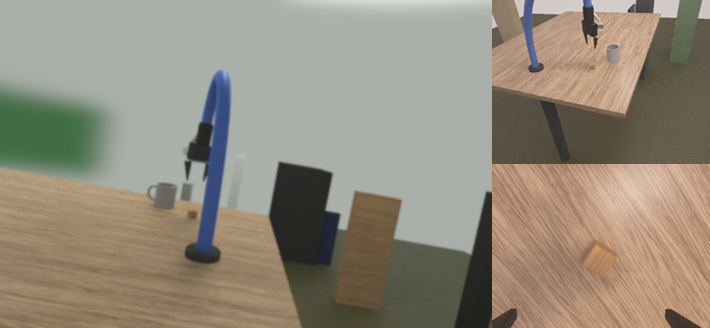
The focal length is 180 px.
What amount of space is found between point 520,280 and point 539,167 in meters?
0.145

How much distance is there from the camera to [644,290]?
0.796ft

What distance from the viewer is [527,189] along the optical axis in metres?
0.211

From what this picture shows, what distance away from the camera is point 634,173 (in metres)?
0.209

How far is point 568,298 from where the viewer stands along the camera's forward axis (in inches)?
9.62

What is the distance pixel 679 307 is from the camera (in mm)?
249

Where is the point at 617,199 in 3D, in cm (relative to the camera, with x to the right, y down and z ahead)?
(1.9, -5.5, 21.5)

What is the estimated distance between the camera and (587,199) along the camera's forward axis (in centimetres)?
21.5

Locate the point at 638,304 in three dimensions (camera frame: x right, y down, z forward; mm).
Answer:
(51, 79, 247)

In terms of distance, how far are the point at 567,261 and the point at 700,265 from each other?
0.167 m

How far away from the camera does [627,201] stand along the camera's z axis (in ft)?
0.709

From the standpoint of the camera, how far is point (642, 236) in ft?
0.741

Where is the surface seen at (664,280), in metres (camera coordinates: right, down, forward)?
(0.081, 0.045, 0.240)

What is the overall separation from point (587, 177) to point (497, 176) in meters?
0.106

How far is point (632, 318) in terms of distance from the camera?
252 millimetres
